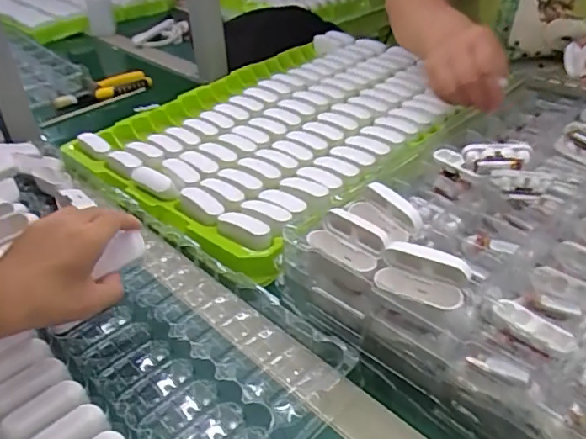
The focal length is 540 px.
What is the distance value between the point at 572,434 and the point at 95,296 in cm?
34.0

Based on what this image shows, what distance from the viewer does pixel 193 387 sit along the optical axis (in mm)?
428

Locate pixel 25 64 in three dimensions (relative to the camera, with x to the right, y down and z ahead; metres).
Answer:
(-0.509, -0.296, 1.028)

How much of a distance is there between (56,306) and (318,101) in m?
0.504

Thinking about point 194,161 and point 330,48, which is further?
point 330,48

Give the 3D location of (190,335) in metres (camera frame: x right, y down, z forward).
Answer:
(-0.089, 0.101, 0.470)

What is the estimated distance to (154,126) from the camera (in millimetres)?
777

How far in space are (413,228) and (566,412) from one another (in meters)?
0.173

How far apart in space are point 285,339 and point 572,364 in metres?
0.218

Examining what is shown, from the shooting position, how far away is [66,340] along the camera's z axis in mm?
462

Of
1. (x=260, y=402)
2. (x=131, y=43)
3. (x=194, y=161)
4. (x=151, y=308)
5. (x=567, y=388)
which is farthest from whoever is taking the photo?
(x=131, y=43)

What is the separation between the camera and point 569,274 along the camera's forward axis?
1.448 ft

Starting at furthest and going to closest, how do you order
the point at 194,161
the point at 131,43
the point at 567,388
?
the point at 131,43 > the point at 194,161 > the point at 567,388

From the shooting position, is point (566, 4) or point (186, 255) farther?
point (566, 4)

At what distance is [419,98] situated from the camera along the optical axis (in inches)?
30.38

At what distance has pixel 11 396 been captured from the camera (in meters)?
0.403

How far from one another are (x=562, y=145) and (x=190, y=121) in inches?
18.58

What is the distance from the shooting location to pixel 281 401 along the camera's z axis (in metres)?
0.408

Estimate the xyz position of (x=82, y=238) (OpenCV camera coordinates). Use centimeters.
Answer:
(-15.5, 1.4, 39.6)

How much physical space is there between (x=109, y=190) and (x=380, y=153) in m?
0.332

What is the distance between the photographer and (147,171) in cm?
64.3

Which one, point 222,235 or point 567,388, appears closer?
point 567,388

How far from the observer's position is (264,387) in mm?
422
